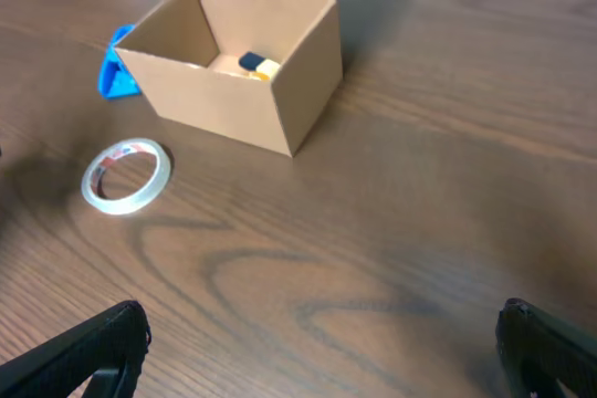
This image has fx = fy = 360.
How far are the tips of the gripper jaws from the tape roll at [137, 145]?
A. 12.8 centimeters
B. 22.1 centimeters
C. 38.2 centimeters
D. 66.2 centimeters

C

